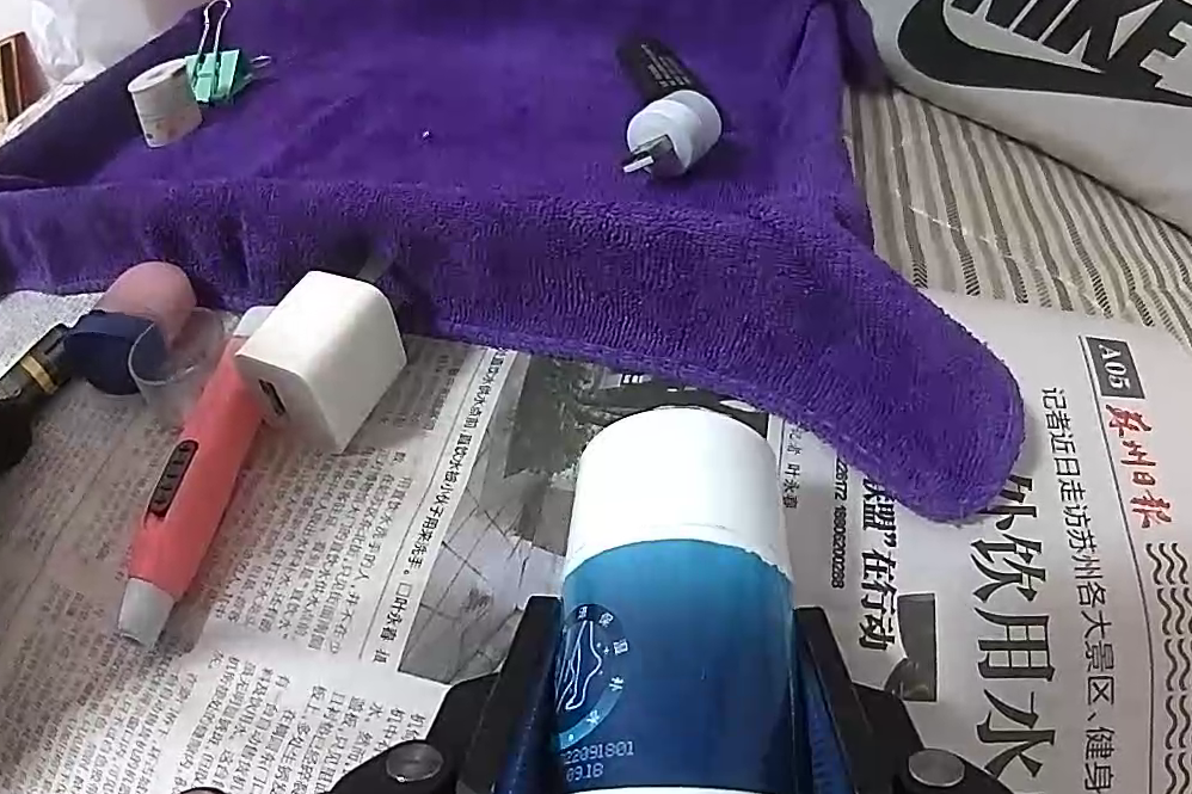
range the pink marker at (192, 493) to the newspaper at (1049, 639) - 17cm
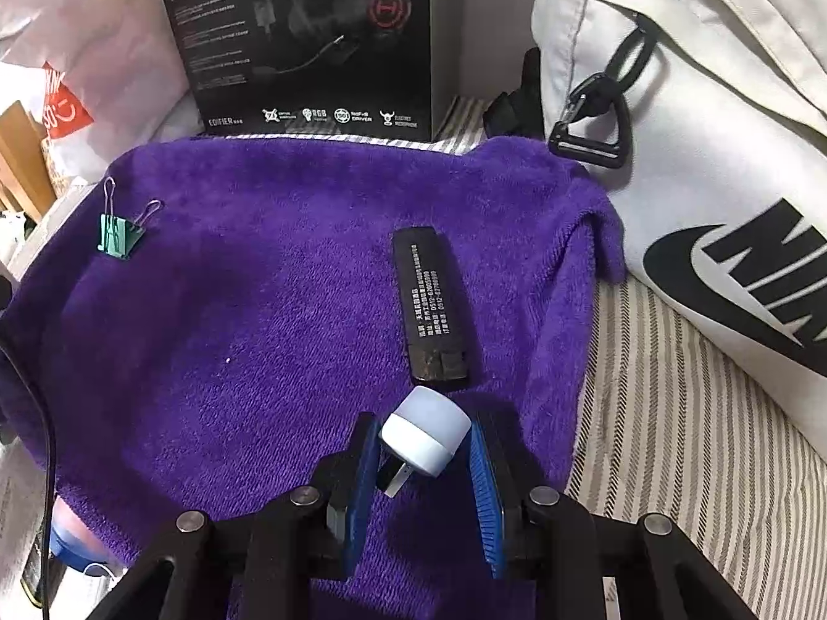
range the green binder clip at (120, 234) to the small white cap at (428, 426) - 23cm
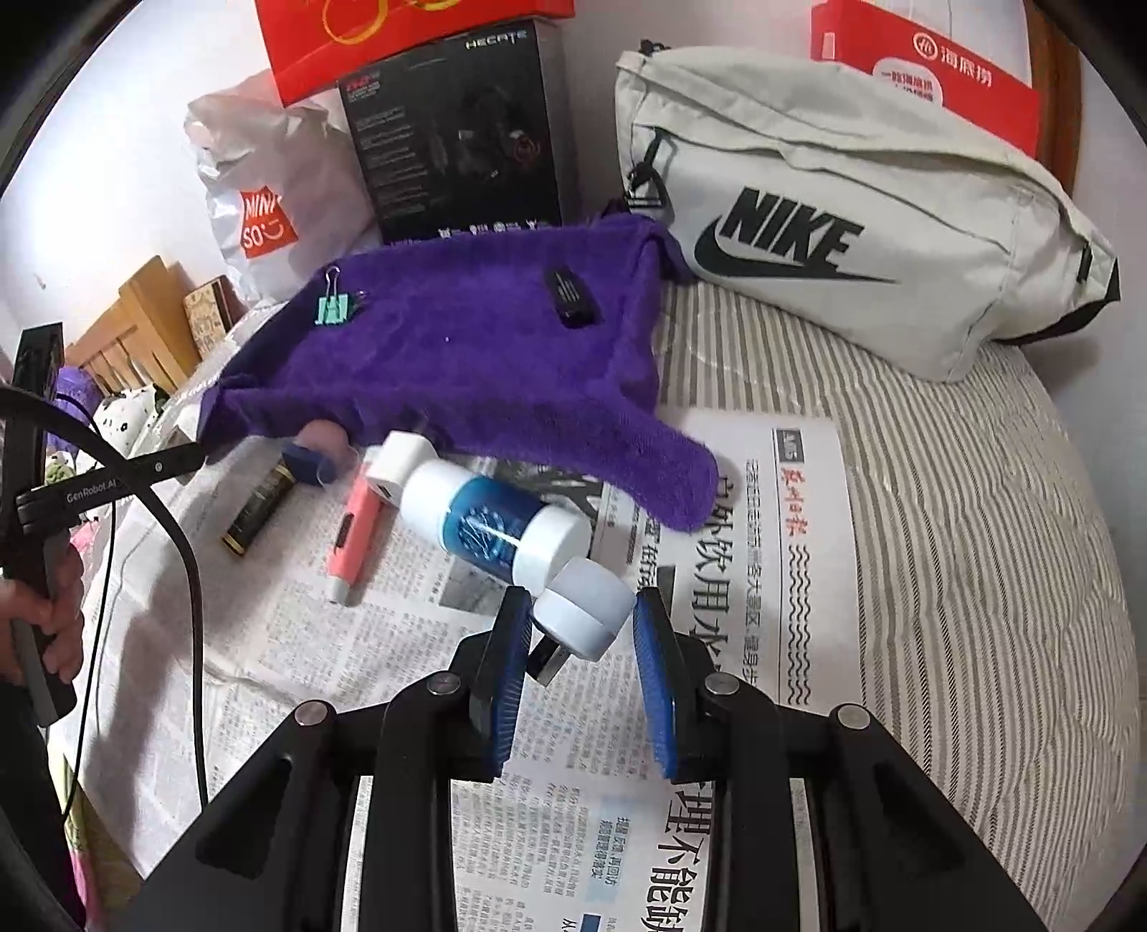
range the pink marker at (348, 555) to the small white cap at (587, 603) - 13cm
